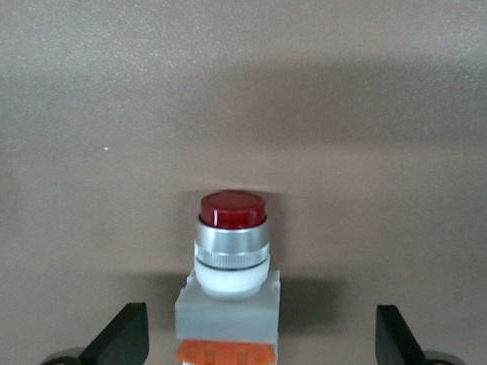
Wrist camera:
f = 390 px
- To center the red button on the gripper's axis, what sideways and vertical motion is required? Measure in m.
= left by 0.009, then up by 0.055
